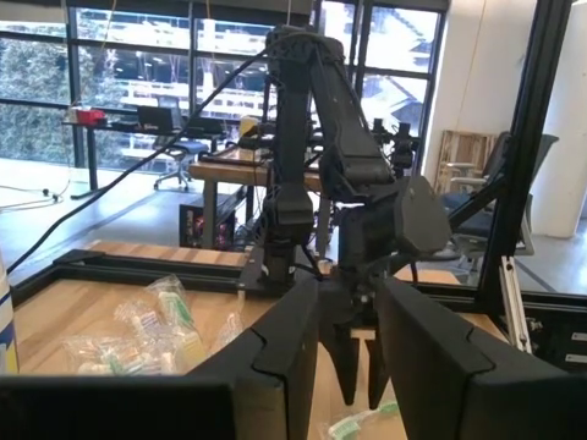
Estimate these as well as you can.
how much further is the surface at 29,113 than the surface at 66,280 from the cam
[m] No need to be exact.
My estimate is 4.0 meters.
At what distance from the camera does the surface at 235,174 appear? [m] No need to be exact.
Maybe 2.0 meters.
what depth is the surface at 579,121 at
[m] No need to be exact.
The depth is 3.6 meters.
